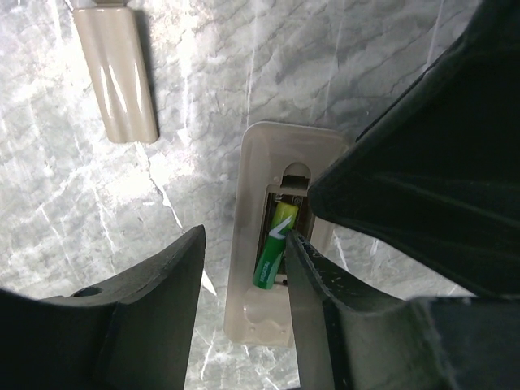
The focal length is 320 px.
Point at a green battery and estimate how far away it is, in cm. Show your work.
Position in the image: (284, 218)
Edges: (260, 287), (289, 204)
Size in pixels = √((289 - 260)² + (287 - 204)²) = 88 px
Real size ≈ 4.3 cm
Depth = focal length · real size / size in pixels = 320 · 4.3 / 88 = 15.6 cm
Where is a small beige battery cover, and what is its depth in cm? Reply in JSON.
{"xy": [107, 28], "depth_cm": 12.4}
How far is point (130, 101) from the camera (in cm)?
13.9
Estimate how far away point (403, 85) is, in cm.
14.1
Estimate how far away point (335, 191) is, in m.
0.108
